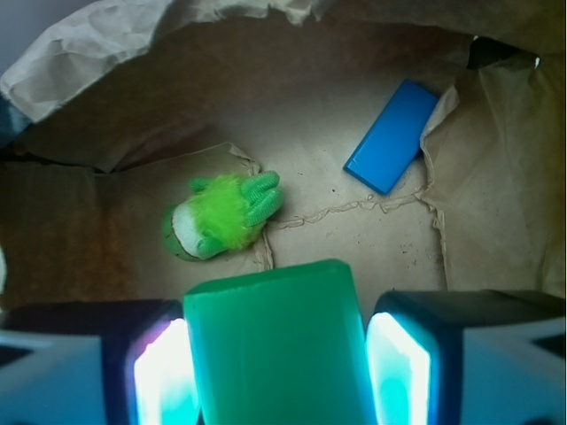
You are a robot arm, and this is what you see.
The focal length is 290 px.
How far is the plush toy at column 222, row 217 from me, looking through this camera?
A) 34.5 cm B) 7.9 cm C) 16.5 cm
C
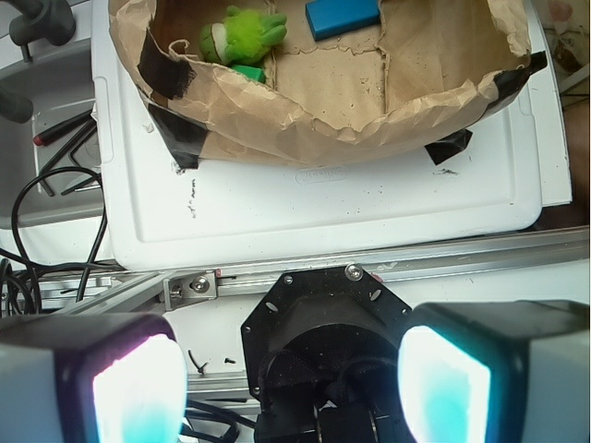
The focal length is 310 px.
How far is the white tray at column 323, row 207 from me, looking through this camera?
A) 134.5 cm B) 28.9 cm C) 62.4 cm
B
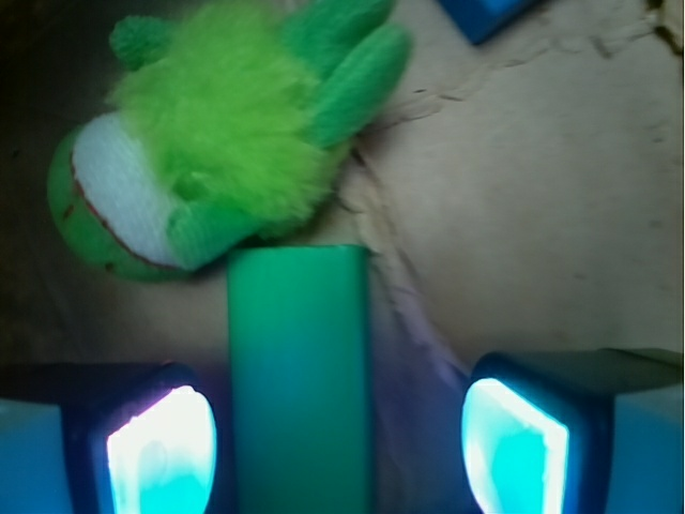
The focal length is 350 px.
How far is the spot at column 197, row 258 from me, looking through this camera?
A) 2.5 cm B) 5.3 cm C) 3.7 cm D) 7.8 cm
D
